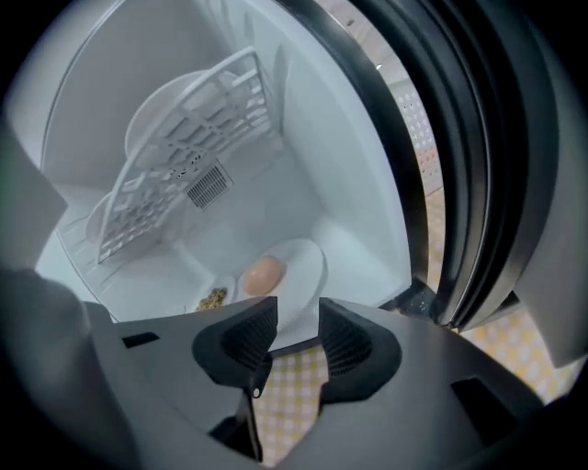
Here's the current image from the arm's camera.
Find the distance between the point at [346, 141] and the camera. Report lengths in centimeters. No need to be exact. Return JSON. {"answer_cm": 6}
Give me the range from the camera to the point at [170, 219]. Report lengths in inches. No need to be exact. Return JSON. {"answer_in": 10}
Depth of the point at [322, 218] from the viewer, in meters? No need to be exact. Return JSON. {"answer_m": 0.25}
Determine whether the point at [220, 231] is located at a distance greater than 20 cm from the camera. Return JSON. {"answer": true}
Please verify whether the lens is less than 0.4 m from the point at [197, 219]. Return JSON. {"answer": true}
